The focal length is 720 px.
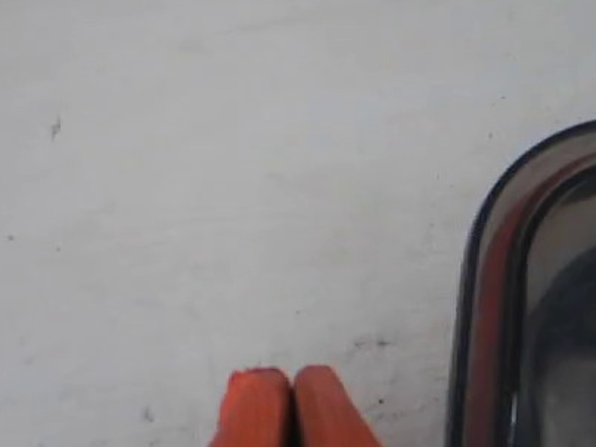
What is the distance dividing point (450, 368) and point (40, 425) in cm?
11.0

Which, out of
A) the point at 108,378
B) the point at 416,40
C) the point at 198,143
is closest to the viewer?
the point at 108,378

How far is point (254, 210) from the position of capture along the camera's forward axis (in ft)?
0.707

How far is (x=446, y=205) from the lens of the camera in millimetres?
221

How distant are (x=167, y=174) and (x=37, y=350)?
62 millimetres

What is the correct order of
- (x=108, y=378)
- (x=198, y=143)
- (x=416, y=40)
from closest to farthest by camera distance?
(x=108, y=378)
(x=198, y=143)
(x=416, y=40)

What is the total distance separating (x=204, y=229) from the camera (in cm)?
21.2

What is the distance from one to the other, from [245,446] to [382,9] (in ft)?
0.631

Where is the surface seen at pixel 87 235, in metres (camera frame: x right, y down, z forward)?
(-0.061, 0.003, 0.208)

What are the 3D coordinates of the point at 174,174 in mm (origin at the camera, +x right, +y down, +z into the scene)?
(-37, -15, 218)

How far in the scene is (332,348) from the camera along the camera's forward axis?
200 mm

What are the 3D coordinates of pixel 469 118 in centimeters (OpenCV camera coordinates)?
(5.5, -3.3, 23.4)

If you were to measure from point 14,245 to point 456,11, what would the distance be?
0.163 metres

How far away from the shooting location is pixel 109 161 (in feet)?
0.716

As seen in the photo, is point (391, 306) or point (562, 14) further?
point (562, 14)

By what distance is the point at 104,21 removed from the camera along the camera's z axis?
0.239 metres

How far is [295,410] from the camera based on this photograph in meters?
0.099

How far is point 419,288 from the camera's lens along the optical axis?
0.210 m

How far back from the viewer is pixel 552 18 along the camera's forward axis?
9.98 inches

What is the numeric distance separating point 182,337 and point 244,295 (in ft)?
0.068

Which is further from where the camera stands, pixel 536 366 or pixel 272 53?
pixel 272 53

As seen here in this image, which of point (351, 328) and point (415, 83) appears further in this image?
point (415, 83)

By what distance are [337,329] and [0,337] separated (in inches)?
3.59
